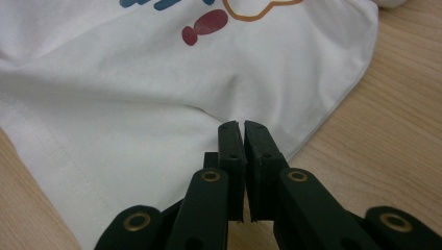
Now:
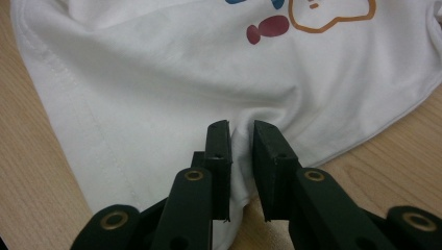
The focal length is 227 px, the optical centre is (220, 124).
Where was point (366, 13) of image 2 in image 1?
out of view
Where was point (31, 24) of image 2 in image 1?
out of view
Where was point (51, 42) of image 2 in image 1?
out of view
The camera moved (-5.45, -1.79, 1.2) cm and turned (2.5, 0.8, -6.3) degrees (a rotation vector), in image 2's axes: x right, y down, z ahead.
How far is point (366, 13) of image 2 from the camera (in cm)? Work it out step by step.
Match in image 1: out of view, so can't triangulate
Estimated depth ≈ 13.5 cm
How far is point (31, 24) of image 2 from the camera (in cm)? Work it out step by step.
Match in image 1: out of view, so can't triangulate
Estimated depth ≈ 12.3 cm
